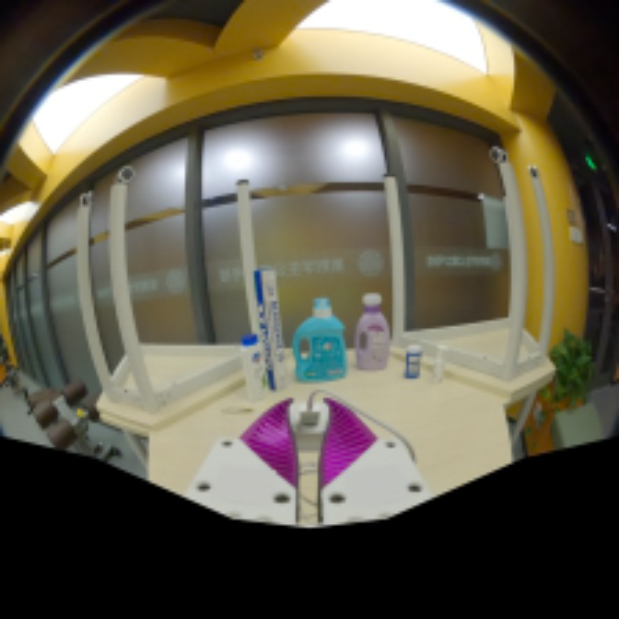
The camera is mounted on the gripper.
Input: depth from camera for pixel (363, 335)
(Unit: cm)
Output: 83.5 centimeters
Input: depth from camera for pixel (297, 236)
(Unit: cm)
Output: 107.4 centimeters
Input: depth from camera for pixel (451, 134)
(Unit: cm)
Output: 92.3 centimeters
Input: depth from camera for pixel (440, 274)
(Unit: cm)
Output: 111.4 centimeters
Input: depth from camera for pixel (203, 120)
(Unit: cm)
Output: 88.2 centimeters
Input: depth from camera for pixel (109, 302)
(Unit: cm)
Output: 114.3 centimeters
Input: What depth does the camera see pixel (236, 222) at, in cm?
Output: 105.7 centimeters
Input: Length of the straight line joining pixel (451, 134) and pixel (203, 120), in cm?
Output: 139.9 centimeters
